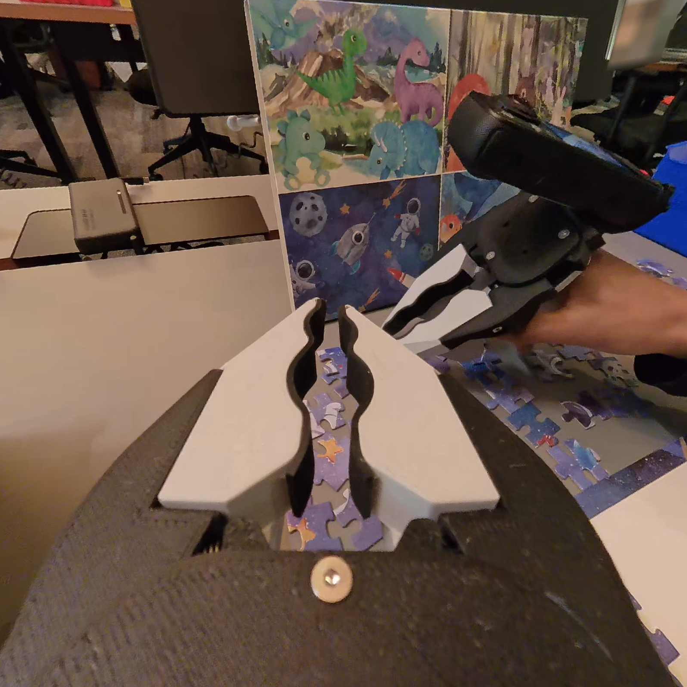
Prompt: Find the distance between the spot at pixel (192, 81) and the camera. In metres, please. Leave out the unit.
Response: 0.230

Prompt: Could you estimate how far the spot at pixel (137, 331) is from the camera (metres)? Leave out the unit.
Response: 0.290

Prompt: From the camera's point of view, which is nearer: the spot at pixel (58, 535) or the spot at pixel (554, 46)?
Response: spot at pixel (58, 535)

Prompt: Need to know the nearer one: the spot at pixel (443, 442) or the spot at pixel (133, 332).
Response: spot at pixel (443, 442)

